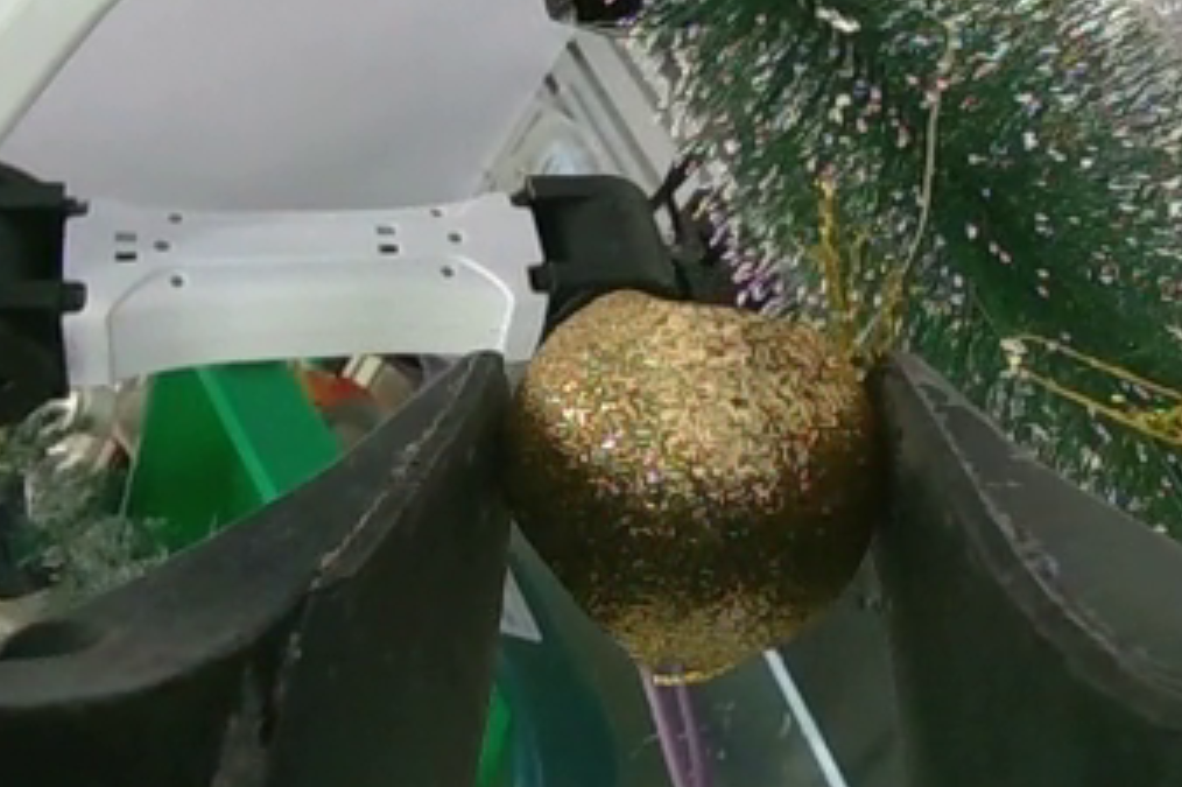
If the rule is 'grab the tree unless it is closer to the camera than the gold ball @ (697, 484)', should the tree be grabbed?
Yes.
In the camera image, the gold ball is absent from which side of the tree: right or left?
Right.
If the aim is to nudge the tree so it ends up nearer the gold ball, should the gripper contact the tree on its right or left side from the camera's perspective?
Right.
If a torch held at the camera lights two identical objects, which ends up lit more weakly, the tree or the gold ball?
The tree.
